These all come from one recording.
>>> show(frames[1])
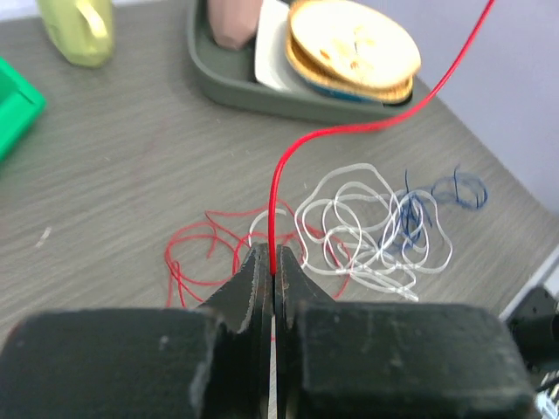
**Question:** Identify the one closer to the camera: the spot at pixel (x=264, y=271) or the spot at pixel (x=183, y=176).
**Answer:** spot at pixel (x=264, y=271)

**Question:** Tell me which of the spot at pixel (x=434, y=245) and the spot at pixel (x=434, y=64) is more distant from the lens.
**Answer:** spot at pixel (x=434, y=64)

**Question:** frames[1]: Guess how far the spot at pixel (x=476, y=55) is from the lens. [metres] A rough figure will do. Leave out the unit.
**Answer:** 0.61

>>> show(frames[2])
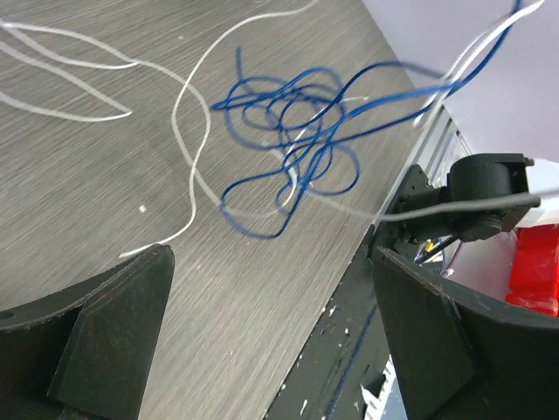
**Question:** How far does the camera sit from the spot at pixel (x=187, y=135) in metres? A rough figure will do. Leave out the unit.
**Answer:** 0.30

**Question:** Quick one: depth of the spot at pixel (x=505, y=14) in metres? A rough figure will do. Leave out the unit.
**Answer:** 0.52

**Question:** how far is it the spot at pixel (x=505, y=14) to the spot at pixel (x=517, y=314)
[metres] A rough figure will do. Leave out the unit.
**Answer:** 0.62

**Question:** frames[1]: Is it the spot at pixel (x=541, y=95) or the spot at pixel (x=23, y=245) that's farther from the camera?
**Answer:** spot at pixel (x=541, y=95)

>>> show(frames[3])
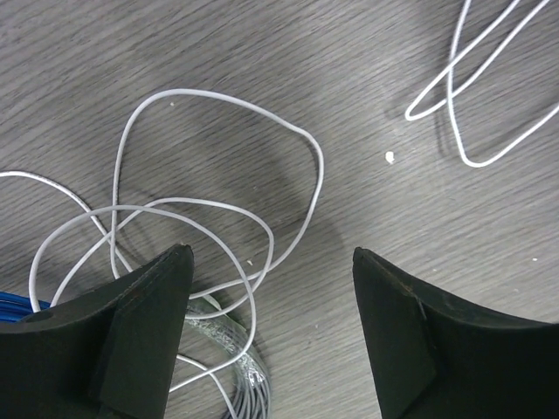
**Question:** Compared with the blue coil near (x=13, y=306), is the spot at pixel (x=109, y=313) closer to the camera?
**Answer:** Yes

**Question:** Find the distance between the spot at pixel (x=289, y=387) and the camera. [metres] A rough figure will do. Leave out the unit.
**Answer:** 0.19

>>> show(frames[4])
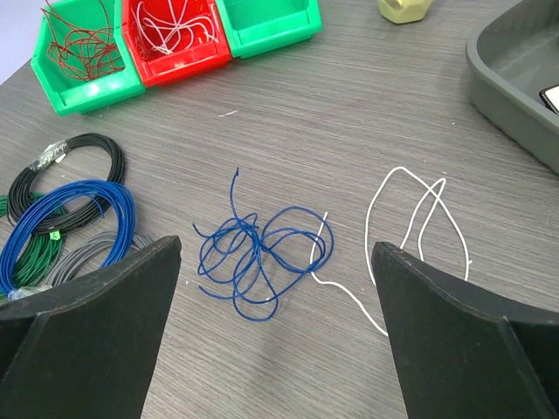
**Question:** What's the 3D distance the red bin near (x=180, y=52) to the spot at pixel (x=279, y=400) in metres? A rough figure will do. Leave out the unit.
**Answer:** 0.40

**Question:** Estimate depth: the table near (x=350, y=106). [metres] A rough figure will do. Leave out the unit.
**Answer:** 0.39

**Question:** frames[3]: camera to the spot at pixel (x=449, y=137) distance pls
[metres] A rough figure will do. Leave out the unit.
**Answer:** 0.15

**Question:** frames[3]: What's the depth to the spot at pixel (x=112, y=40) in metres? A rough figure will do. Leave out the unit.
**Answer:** 0.13

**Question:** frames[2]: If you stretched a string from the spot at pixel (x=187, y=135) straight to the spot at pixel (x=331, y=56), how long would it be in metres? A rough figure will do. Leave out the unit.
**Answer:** 0.27

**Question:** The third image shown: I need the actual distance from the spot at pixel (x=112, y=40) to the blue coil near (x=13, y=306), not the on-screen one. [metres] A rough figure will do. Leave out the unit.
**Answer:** 0.11

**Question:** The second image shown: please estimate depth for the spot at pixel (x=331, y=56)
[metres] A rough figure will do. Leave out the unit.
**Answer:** 0.47

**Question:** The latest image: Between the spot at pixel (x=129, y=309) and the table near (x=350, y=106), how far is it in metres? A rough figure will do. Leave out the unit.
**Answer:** 0.35

